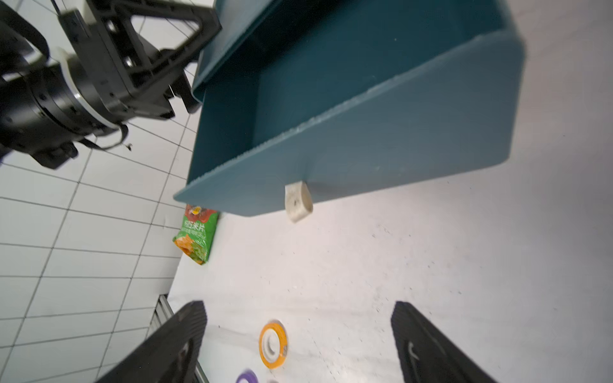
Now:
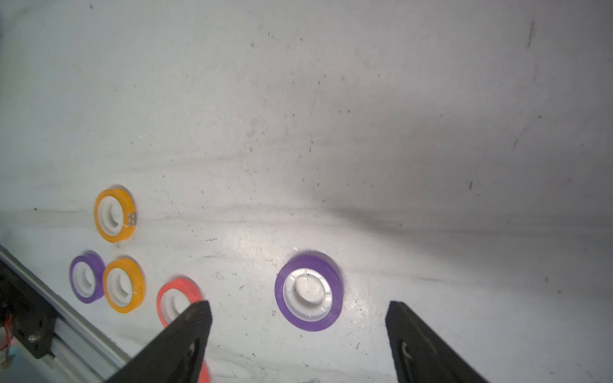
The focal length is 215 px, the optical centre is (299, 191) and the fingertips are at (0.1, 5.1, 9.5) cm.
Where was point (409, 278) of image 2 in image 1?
out of view
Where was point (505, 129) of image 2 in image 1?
out of view
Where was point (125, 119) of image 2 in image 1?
[285, 273]
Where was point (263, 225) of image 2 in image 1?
out of view
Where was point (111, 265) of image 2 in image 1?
out of view
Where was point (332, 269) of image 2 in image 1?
out of view
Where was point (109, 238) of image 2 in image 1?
[267, 364]
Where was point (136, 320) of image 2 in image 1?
out of view
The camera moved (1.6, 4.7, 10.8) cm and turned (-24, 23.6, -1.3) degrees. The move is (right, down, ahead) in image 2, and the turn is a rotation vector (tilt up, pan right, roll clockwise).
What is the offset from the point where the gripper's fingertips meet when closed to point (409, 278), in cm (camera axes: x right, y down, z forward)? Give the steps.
In image 1: out of view, so can't triangulate
Depth ~ 15.2 cm
Right of the camera ~ 7.8 cm
Down from the camera ~ 5.7 cm
Offset = (right, down, depth) - fingertips = (7.8, 5.7, 15.2) - (0.1, 5.1, 9.5) = (7.7, 0.6, 5.7) cm
Between the fingers? no
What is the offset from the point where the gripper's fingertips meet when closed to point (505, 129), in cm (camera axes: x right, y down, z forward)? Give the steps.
In image 1: out of view, so can't triangulate
Depth ~ 13.2 cm
Right of the camera ~ 12.8 cm
Down from the camera ~ -3.6 cm
Offset = (right, down, depth) - fingertips = (12.8, -3.6, 13.2) - (0.1, 5.1, 9.5) = (12.7, -8.7, 3.7) cm
Between the fingers? no
